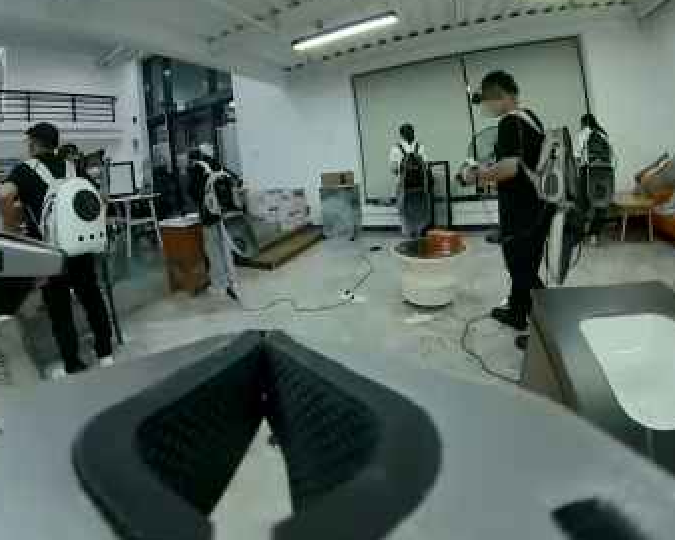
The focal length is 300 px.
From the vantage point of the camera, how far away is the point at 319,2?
2.231 metres

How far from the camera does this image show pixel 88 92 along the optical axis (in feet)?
18.071

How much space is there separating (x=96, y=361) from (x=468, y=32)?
18.344 feet

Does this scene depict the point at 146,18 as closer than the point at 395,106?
Yes

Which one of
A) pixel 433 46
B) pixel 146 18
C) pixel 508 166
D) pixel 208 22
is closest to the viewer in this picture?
pixel 508 166

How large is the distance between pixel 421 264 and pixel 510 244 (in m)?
0.705

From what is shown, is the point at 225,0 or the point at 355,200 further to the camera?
the point at 355,200

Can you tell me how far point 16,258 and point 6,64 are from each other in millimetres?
9390

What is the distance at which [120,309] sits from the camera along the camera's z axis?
97.69 inches

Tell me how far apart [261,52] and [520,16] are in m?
3.798

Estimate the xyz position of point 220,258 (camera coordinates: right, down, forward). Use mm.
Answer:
(-1172, -84, 2917)

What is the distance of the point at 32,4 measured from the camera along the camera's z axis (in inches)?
36.76

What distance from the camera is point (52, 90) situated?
4.608 meters

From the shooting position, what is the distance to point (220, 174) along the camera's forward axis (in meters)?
2.684

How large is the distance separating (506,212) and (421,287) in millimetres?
913

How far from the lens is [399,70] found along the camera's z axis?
162.34 inches

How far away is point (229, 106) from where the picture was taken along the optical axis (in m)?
5.220

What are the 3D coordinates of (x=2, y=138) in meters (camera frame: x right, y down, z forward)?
(-7.879, -2.558, 3.894)

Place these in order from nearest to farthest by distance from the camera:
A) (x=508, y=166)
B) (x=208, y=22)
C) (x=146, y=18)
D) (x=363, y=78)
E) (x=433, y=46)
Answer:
(x=508, y=166)
(x=146, y=18)
(x=208, y=22)
(x=433, y=46)
(x=363, y=78)

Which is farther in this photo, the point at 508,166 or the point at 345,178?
the point at 345,178

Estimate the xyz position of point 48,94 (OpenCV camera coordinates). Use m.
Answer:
(-7.313, -4.063, 4.490)

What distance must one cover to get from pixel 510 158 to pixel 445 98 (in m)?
3.261

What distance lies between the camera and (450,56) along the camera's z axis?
381.1 cm
